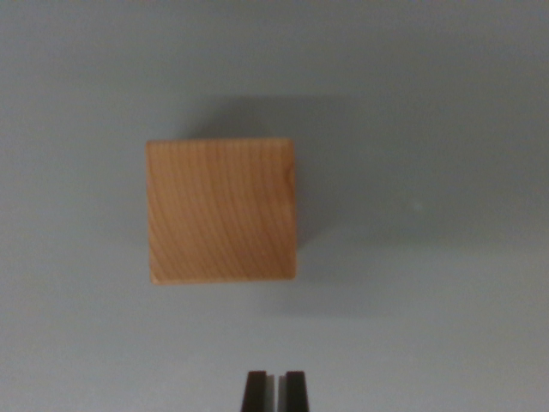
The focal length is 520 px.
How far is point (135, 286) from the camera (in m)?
0.197
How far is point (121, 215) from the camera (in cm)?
19.6
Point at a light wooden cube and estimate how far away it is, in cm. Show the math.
Position in the image: (221, 193)
Edge pixels: (148, 212), (295, 208)
Span in the image = √((295 − 148)² + (212 − 208)²) = 147 px
Real span ≈ 4.3 cm
Depth = focal length × real span / span in the image = 520 × 4.3 / 147 = 15.2 cm
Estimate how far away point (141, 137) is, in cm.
19.5
